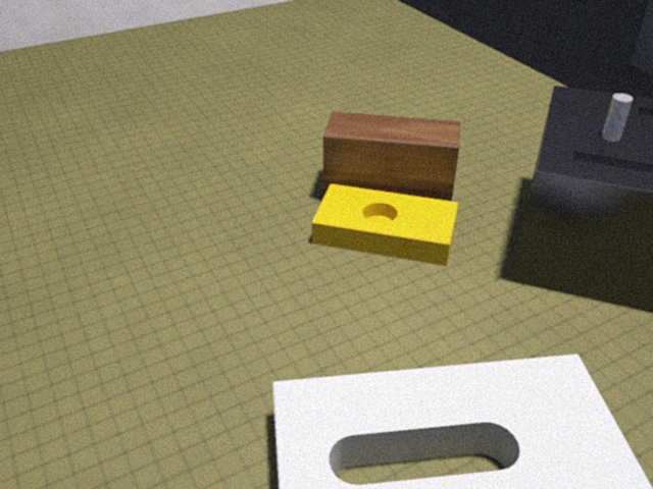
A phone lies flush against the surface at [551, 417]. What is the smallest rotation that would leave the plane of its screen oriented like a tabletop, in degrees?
0°

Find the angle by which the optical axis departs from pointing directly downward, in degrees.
52°

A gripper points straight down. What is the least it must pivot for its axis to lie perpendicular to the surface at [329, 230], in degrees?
89°

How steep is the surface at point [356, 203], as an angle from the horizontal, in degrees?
0°

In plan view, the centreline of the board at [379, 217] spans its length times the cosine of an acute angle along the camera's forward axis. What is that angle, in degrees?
75°

